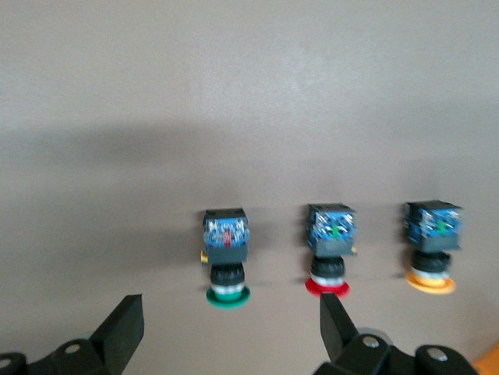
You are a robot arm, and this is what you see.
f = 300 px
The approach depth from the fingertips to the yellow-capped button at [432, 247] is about 9.4 centimeters.
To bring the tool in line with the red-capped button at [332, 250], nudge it right.
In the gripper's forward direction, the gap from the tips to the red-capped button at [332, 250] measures 8.7 centimeters.
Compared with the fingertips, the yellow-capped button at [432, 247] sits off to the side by 16.8 centimeters right.
